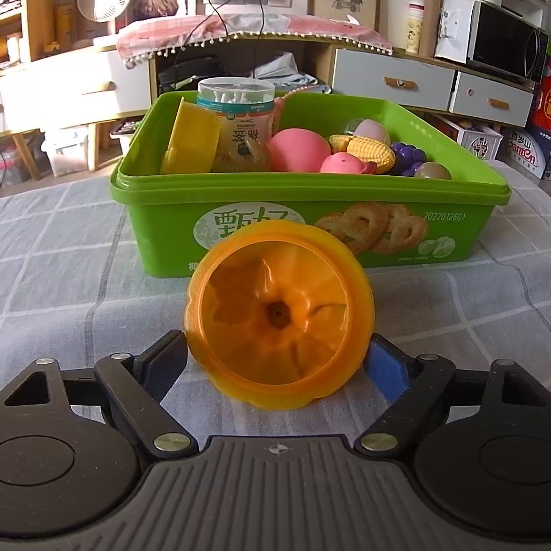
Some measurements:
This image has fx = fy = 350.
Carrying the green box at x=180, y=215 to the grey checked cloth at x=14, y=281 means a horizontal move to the left in the frame.
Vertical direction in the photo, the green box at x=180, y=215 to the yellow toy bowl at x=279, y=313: down.
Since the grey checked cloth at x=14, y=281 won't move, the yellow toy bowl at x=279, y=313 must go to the left in the image to meet it.
